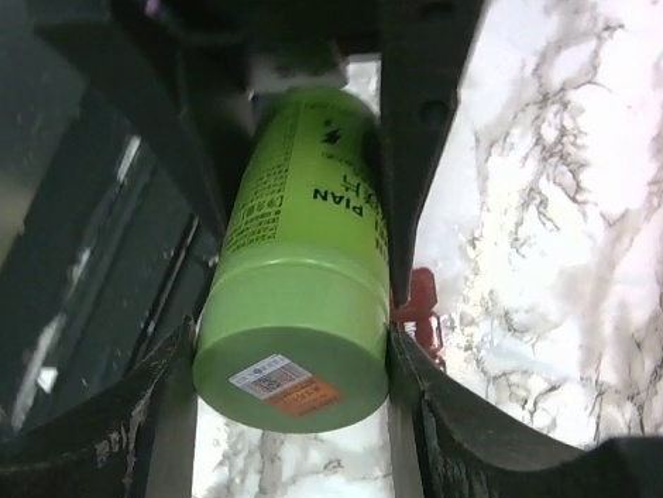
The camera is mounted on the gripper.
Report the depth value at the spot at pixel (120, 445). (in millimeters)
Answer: The camera is 81 millimeters from the spot at pixel (120, 445).
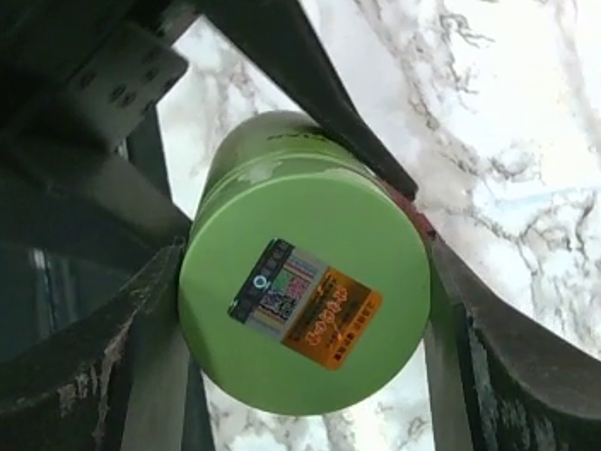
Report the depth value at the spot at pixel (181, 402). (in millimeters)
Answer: The camera is 117 millimeters from the spot at pixel (181, 402).
